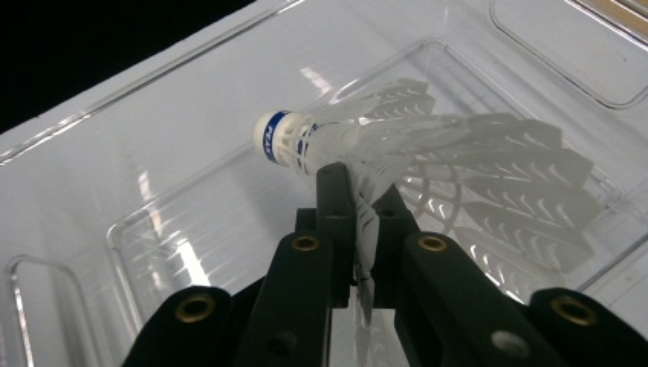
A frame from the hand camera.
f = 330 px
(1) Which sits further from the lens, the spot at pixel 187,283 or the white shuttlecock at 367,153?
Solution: the spot at pixel 187,283
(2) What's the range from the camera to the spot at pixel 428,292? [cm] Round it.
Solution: about 6 cm
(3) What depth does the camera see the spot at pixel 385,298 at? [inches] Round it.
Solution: about 3 in
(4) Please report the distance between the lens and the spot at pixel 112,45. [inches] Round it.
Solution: about 11 in
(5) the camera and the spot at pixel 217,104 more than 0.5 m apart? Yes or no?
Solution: no
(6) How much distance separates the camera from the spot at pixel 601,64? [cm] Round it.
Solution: about 21 cm
